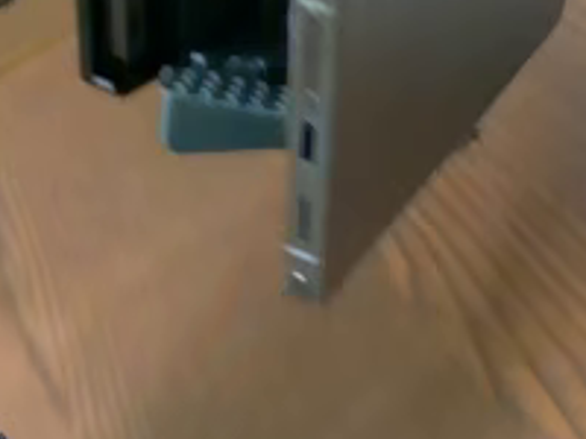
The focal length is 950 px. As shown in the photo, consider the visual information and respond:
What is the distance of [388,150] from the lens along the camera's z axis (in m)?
0.188

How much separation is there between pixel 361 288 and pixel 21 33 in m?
0.497

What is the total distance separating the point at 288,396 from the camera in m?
0.481

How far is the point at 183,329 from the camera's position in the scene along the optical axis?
0.548 meters

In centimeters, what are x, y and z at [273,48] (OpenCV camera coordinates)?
(-0.5, -4.9, 26.9)

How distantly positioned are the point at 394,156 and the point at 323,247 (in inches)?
1.12

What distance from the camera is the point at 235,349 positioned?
0.518 m

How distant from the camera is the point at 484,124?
55.0 centimetres

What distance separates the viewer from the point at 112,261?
2.025ft

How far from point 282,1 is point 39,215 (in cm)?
44.7

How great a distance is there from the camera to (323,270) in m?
0.180

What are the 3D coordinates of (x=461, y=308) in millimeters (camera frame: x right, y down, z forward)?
(84, 44, 468)

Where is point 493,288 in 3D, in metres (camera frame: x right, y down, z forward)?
(0.100, 0.034, 0.466)

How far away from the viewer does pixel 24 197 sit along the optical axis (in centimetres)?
71.5

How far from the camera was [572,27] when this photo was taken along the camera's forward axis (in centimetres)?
57.3
